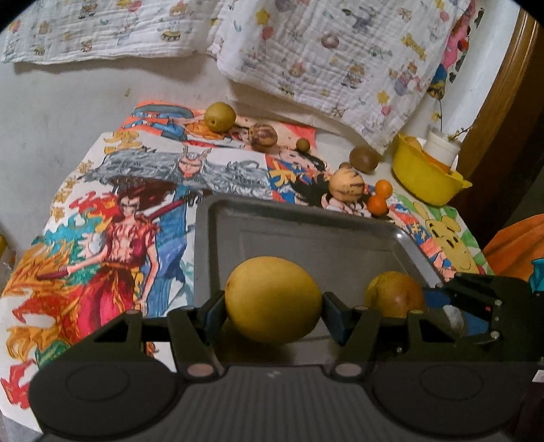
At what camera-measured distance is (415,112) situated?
49.8 centimetres

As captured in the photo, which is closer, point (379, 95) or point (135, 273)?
point (135, 273)

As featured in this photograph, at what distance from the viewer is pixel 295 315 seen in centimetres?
13.0

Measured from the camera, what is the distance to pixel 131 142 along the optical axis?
0.28 metres

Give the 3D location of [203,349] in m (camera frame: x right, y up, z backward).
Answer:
(-0.022, -0.035, -0.070)

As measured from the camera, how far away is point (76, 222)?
0.18m

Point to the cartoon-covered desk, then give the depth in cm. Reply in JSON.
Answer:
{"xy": [101, 211], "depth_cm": 19.8}

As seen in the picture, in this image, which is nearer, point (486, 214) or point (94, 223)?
point (94, 223)

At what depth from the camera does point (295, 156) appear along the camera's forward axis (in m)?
0.44

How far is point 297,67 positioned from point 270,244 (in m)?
0.35

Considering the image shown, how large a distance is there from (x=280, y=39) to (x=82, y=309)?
1.508 ft

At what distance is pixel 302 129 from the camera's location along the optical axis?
504mm

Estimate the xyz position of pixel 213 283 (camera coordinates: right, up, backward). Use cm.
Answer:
(-4.7, -3.7, -18.9)

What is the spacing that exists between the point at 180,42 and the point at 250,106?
0.19m

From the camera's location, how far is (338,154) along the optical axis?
0.52m

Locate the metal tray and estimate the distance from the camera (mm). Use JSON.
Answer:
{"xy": [306, 234], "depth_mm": 283}

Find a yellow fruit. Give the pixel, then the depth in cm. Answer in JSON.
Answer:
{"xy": [273, 299], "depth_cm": 12.9}

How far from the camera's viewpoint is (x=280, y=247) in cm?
25.3

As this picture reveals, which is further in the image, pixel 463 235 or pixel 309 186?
pixel 463 235

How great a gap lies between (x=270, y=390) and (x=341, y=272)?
216 mm
